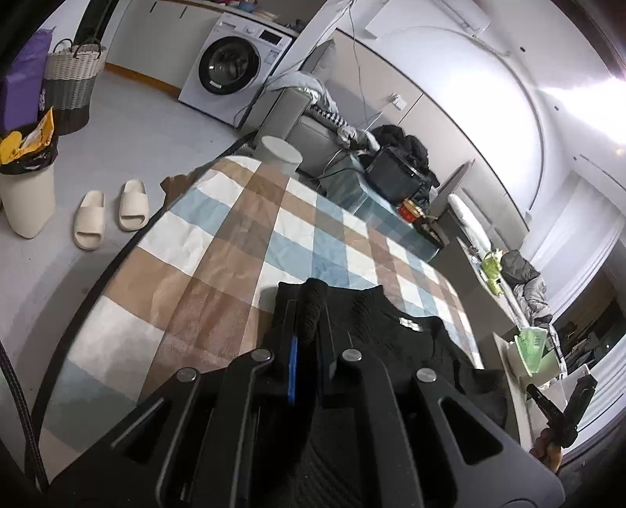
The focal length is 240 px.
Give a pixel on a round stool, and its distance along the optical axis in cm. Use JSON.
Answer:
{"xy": [281, 154], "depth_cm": 147.1}

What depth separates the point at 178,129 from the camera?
1.42m

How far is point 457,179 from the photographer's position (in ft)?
9.05

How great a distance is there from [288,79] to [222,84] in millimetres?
598

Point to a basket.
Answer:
(72, 86)

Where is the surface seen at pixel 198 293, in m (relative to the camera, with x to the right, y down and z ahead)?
(-0.110, 0.049, 0.229)

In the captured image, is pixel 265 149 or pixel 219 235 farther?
pixel 265 149

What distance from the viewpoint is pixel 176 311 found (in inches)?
7.89

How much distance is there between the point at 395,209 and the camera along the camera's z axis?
1.28 meters

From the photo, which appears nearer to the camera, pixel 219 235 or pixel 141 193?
pixel 219 235

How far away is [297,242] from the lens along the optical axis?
0.38m

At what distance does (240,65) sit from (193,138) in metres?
0.81

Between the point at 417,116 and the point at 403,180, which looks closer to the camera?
the point at 403,180

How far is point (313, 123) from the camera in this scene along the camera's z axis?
1.72 metres

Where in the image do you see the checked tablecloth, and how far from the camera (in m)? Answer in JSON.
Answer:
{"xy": [219, 250], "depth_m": 0.282}

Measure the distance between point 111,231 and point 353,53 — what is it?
8.944 ft

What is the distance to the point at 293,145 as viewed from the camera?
174.1cm

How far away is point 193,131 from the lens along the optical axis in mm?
1507

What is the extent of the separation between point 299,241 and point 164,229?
0.683 feet

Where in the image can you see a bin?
[25,195]

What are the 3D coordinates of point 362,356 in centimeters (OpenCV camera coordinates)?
(1.9, 3.7, 7.4)
